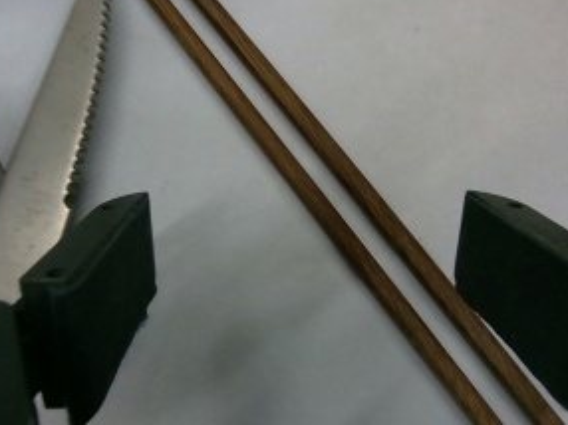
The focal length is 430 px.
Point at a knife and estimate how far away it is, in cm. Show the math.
Location: (50, 177)
Edges: (23, 124), (81, 146)
Size in pixels = √((81 - 23)² + (146 - 124)²) = 62 px
Real size ≈ 1.6 cm
Distance from the camera = focal length × real size / size in pixels = 430 × 1.6 / 62 = 11.1 cm
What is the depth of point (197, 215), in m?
0.124
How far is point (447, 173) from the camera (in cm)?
13.4
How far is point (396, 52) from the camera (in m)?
0.135
